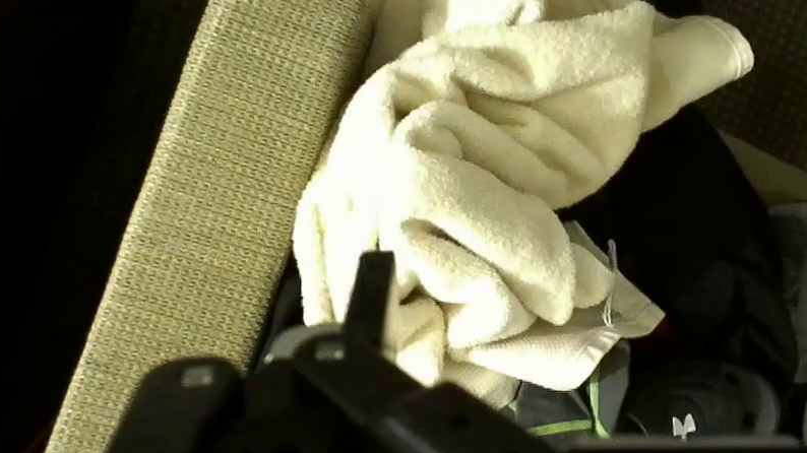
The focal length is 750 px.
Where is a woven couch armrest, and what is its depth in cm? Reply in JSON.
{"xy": [204, 164], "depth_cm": 48.6}
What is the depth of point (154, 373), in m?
0.11
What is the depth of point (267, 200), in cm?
49.9
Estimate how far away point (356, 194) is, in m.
0.48
